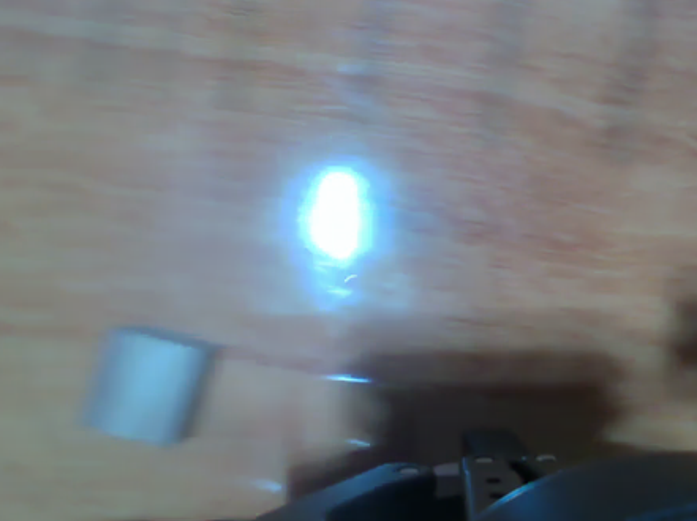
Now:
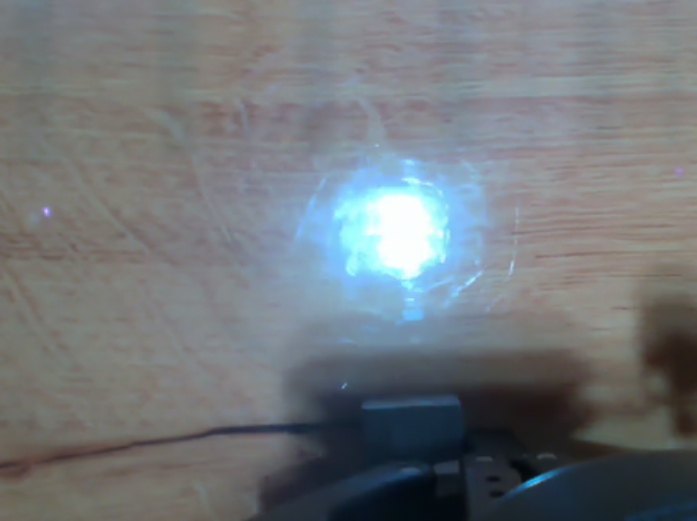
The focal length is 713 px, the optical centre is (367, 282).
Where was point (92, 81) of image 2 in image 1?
out of view
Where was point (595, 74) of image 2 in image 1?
[90, 20]
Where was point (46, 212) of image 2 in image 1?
out of view
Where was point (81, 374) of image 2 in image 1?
out of view
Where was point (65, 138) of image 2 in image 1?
out of view
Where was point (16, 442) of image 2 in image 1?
out of view
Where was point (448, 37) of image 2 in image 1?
out of view
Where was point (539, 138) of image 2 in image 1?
[27, 71]
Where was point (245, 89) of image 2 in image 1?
out of view
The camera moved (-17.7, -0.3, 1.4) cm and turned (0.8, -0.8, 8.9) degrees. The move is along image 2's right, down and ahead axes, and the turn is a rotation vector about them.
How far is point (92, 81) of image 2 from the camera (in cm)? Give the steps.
In image 1: out of view, so can't triangulate
Depth by eye ≈ 23.1 cm
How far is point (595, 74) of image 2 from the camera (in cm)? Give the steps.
In image 1: (90, 20)
Lens distortion: small
Corrected for the turn = (90, 20) rotated by (-0.8, 0.8, -8.9) degrees = (67, 77)
Parallax in x = 67 − 595 = -528 px
Pixels from centre = 67 − 367 = -300 px
Depth = (focal length × move right − pixels from centre × move ahead) ÷ parallax = (713 × (-17.7) − (-300) × 1.4) ÷ (-528) = (-12620.1 − (-420)) ÷ (-528) = -12200.1 ÷ (-528) = 23.1 cm
